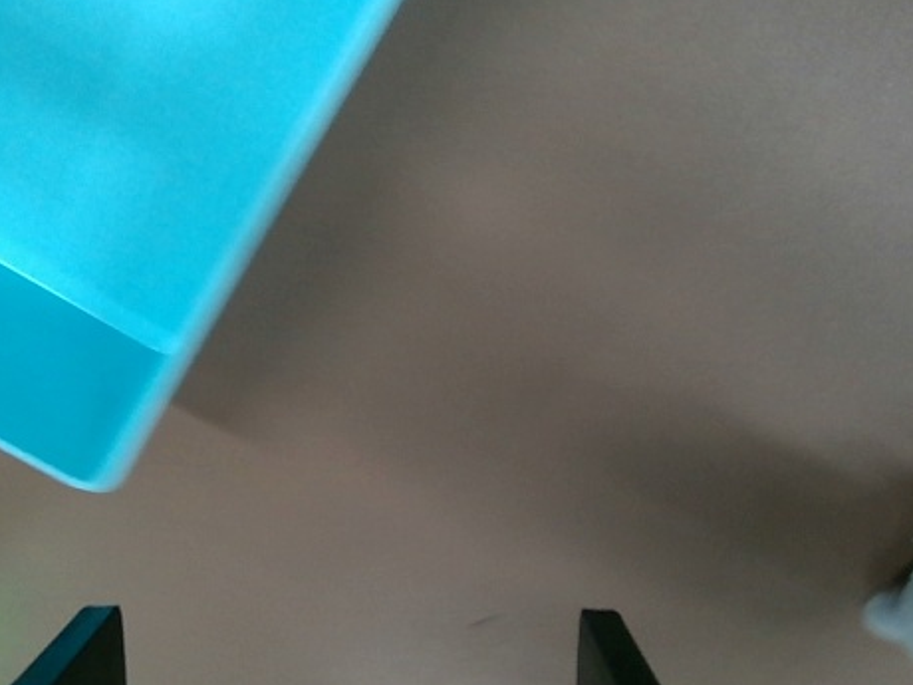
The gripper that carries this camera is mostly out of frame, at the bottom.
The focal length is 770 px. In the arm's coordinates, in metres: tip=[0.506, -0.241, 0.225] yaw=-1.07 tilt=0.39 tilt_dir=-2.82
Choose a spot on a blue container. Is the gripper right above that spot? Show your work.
Blue container: pixel (50, 94)
Where the gripper would land: (410, 272)
Gap right in the picture ≈ -0.160 m
Gap up in the picture ≈ 0.084 m
Picture right, in the arm's axes = (cos(yaw), sin(yaw)) = (cos(-1.07), sin(-1.07)) = (0.480, -0.877)
Picture up, in the arm's axes = (-sin(yaw), cos(yaw)) = (0.877, 0.480)
Move = gap right × picture right + gap up × picture up = -0.160 × (0.480, -0.877) + 0.084 × (0.877, 0.480) = (-0.003, 0.181) m
Target = tip + move = (0.506, -0.241) + (-0.003, 0.181) = (0.503, -0.060) m
Length of the move = √((-0.003)² + 0.181²) = 0.181 m
Lined up (within 0.02 m)? 0.181 ≥ 0.02, so no
